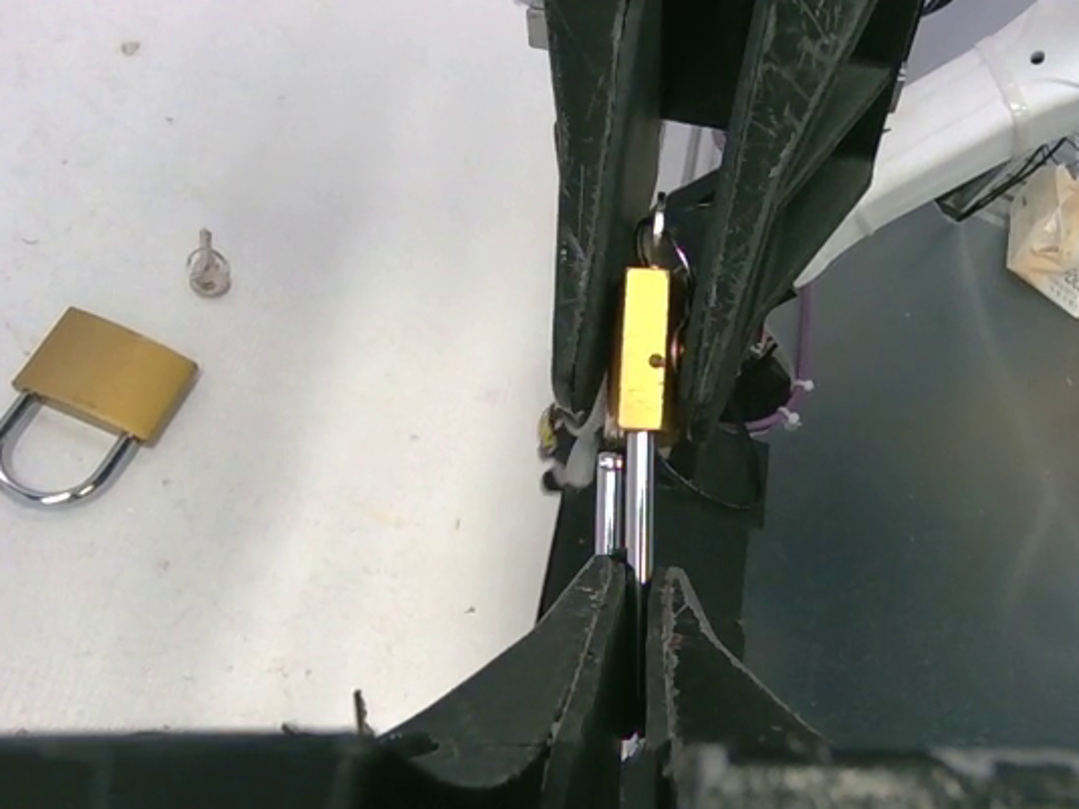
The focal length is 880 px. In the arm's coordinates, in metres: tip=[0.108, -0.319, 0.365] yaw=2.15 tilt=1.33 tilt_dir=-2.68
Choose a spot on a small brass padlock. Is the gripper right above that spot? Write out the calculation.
Small brass padlock: at (105, 376)
Going straight down, the gripper lands at: (373, 767)
Gap right in the picture ≈ -0.160 m
Gap up in the picture ≈ 0.176 m
Picture right, in the arm's axes = (cos(yaw), sin(yaw)) = (cos(2.15), sin(2.15)) = (-0.547, 0.837)
Picture up, in the arm's axes = (-sin(yaw), cos(yaw)) = (-0.837, -0.547)
Move = gap right × picture right + gap up × picture up = -0.160 × (-0.547, 0.837) + 0.176 × (-0.837, -0.547) = (-0.060, -0.230) m
New position = tip + move = (0.108, -0.319) + (-0.060, -0.230) = (0.048, -0.549) m
Distance to move = √((-0.060)² + (-0.230)²) = 0.238 m
Lined up (within 0.02 m)? 0.238 ≥ 0.02, so no
